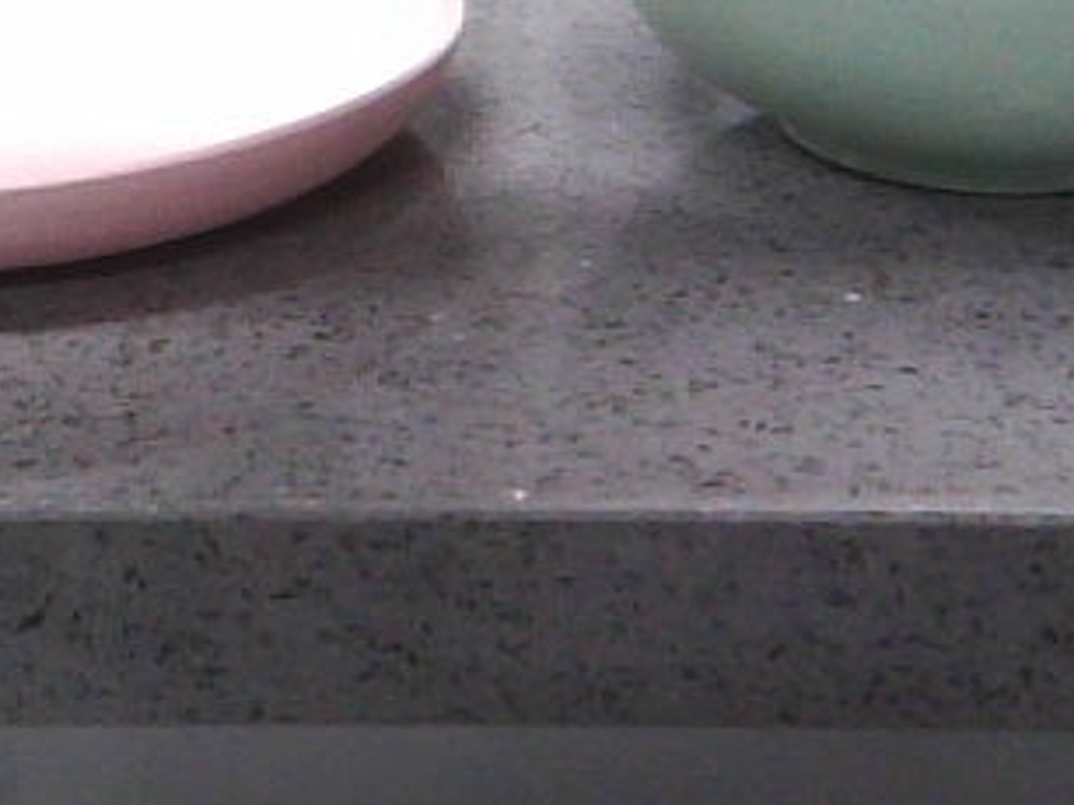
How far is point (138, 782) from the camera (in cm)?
29.3
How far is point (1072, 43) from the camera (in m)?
0.292
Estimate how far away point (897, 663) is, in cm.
26.0
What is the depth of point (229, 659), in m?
0.260
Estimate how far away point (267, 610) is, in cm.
25.6
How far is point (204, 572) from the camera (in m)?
0.253
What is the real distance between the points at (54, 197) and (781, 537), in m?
0.132
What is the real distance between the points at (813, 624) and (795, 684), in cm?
1.1
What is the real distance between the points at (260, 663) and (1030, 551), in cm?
11.6
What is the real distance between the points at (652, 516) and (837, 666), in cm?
3.8
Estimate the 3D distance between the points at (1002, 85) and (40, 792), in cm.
20.6
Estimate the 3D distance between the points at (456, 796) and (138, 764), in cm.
5.4
